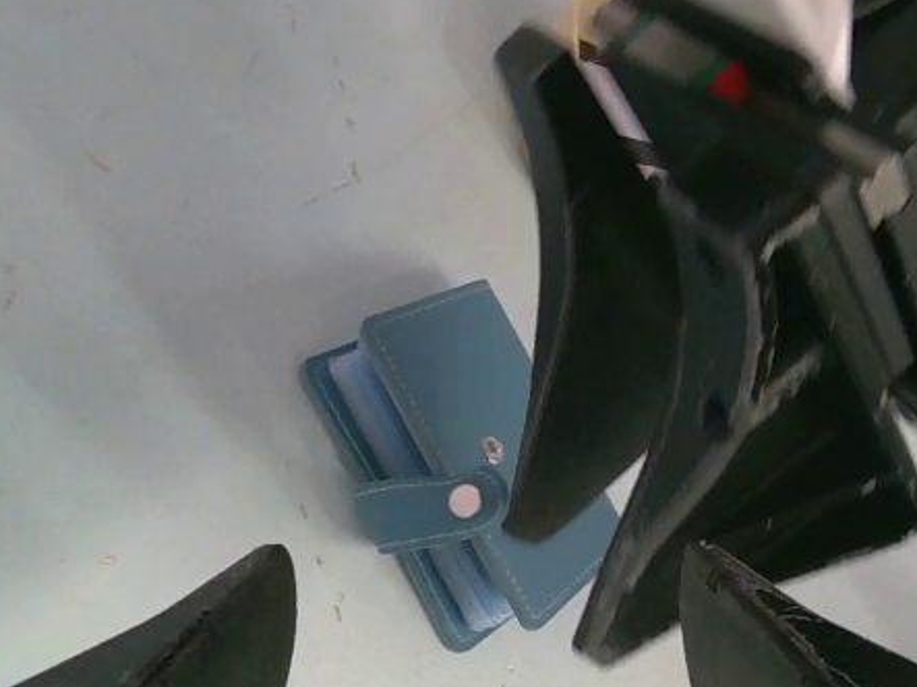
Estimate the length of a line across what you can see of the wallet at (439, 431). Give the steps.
Real span ≈ 10.5 cm
Edge pixels: (375, 315), (545, 622)
Apparent span = √((545 − 375)² + (622 − 315)²) = 351 px
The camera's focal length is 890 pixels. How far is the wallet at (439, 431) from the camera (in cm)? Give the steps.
Distance from the camera = focal length × real span / apparent span = 890 × 10.5 / 351 = 26.6 cm
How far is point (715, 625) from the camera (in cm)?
12.4
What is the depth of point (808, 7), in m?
0.126
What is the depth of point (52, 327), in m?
0.237
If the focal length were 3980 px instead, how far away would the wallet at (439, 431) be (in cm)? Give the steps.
Distance from the camera = focal length × real span / apparent span = 3980 × 10.5 / 351 = 119.1 cm
